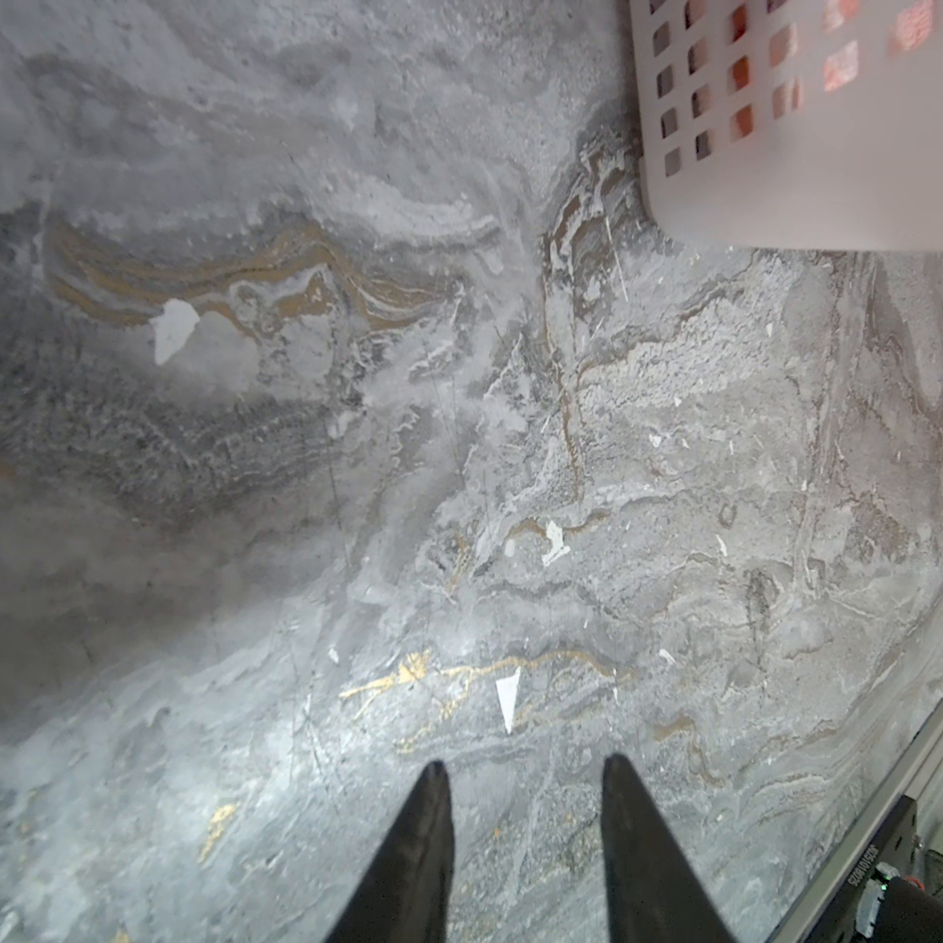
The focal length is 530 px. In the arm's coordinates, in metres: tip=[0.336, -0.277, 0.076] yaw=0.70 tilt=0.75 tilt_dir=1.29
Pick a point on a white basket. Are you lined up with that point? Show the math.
White basket: at (827, 115)
Going straight down, the gripper lands at: (379, 671)
Gap right in the picture ≈ 0.085 m
Gap up in the picture ≈ 0.132 m
Picture right, in the arm's axes = (cos(yaw), sin(yaw)) = (cos(0.70), sin(0.70)) = (0.765, 0.644)
Picture up, in the arm's axes = (-sin(yaw), cos(yaw)) = (-0.644, 0.765)
Move = gap right · picture right + gap up · picture up = 0.085 · (0.765, 0.644) + 0.132 · (-0.644, 0.765) = (-0.020, 0.156) m
Goal = tip + move = (0.336, -0.277) + (-0.020, 0.156) = (0.316, -0.121) m
Length of the move = √((-0.020)² + 0.156²) = 0.157 m
Lined up (within 0.02 m)? 0.157 ≥ 0.02, so no
